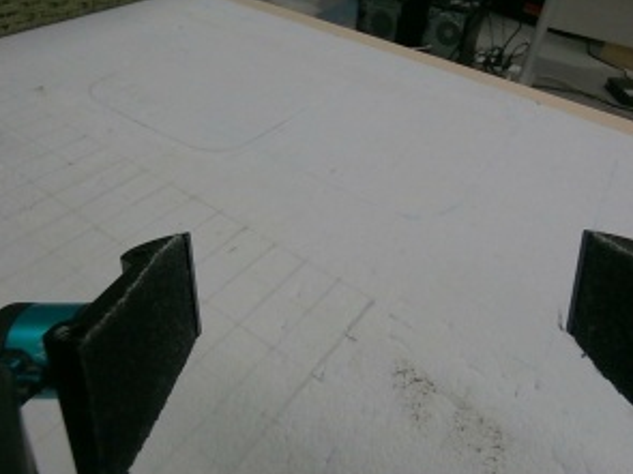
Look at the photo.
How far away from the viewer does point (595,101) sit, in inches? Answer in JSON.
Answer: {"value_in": 72.5}
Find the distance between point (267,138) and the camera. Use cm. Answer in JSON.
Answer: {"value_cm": 30.9}
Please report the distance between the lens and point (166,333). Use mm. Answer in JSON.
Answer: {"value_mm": 87}
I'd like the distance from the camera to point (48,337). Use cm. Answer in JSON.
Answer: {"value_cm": 6.2}
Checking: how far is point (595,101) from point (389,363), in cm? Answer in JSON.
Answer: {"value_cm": 207.6}
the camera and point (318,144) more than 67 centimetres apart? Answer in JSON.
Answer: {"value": false}
